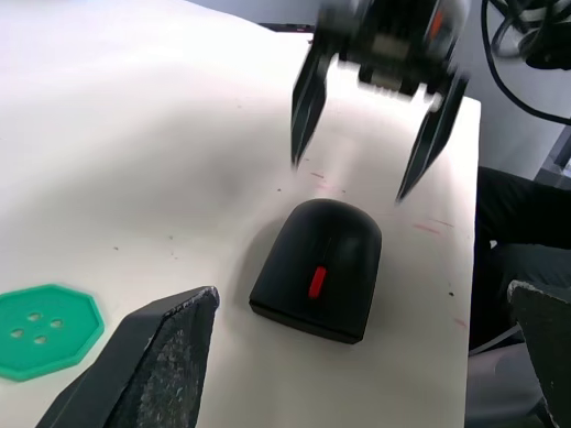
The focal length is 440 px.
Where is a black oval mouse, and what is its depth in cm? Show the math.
Location: (315, 287)
Edges: (271, 250), (374, 282)
Span in the image = √((374 − 271)² + (282 − 250)²) = 108 px
True span ≈ 5.7 cm
Distance = focal length × true span / span in the image = 440 × 5.7 / 108 = 23.2 cm
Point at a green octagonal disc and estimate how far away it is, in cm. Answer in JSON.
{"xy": [33, 332], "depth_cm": 17.2}
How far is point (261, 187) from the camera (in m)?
0.315
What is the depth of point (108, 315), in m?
0.191
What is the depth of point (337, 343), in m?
0.215
